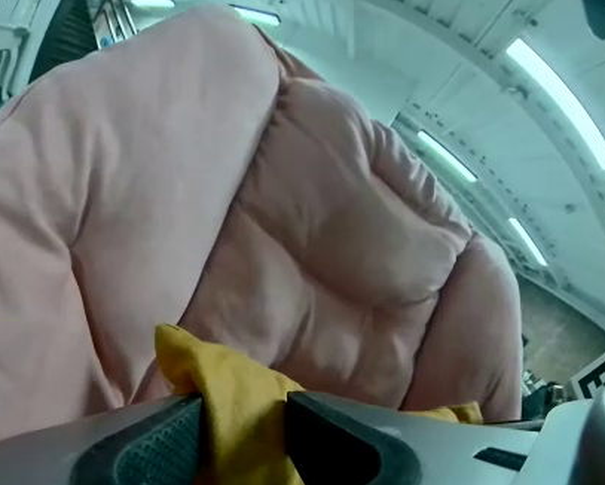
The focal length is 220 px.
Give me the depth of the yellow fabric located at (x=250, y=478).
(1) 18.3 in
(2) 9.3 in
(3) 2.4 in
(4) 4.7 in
3
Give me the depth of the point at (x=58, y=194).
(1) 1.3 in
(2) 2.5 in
2
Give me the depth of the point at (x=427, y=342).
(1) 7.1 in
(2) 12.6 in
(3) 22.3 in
2
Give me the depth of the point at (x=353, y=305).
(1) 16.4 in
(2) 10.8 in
2
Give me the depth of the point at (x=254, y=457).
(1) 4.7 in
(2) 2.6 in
2
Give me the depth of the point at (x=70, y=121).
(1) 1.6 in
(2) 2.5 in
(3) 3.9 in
2
